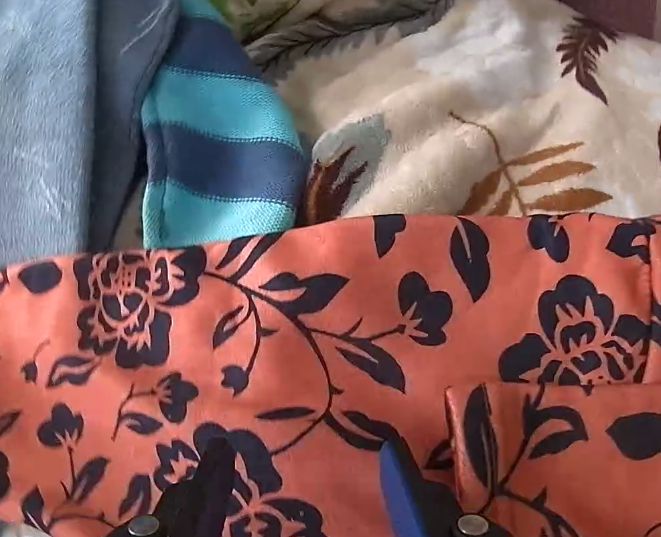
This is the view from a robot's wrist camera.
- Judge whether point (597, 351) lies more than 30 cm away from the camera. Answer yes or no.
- No
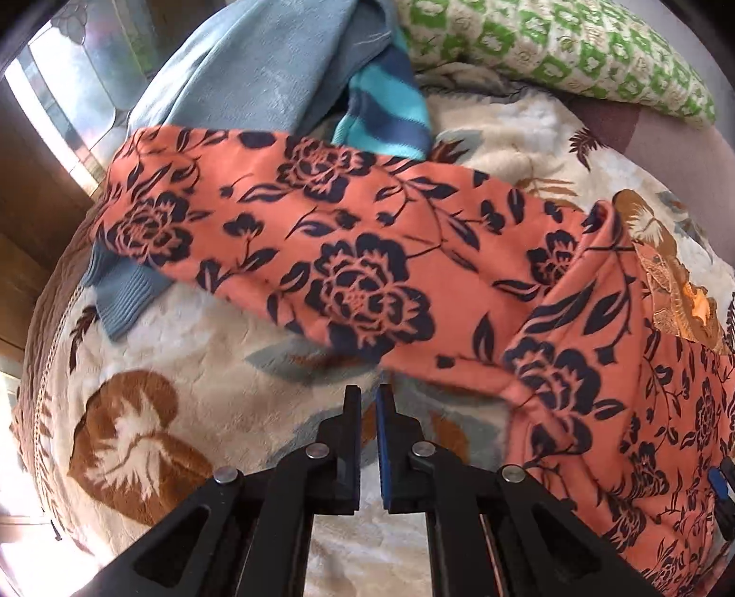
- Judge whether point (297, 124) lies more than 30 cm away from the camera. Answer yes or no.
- No
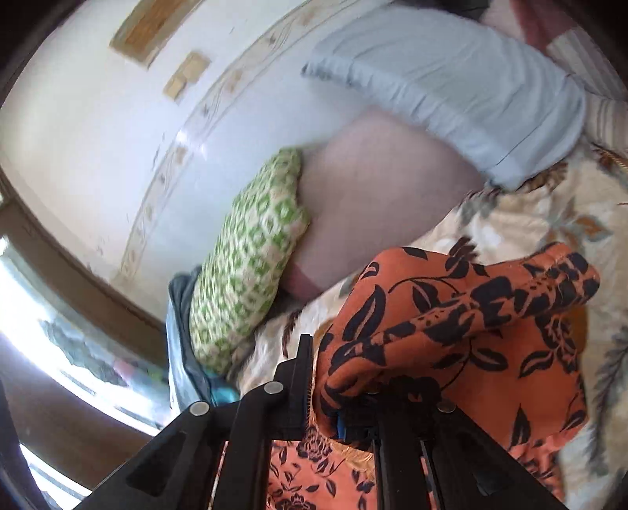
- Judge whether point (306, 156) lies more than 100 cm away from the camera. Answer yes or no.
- No
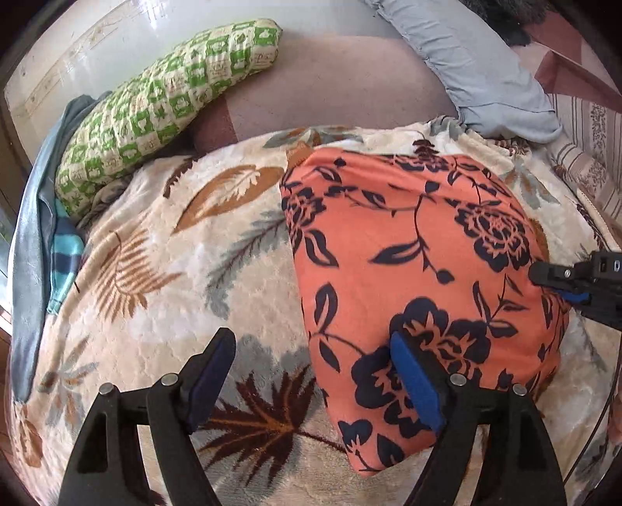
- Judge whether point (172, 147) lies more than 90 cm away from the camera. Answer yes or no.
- No
